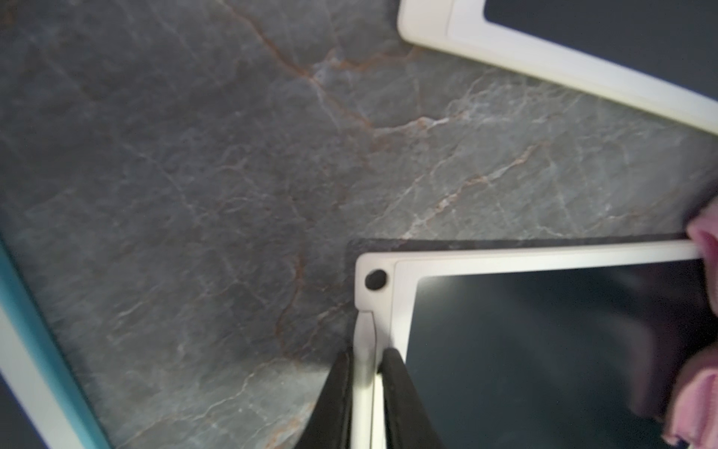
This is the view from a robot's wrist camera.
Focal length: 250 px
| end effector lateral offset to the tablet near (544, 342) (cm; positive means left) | -7.7 |
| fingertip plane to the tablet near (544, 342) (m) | 0.010 |
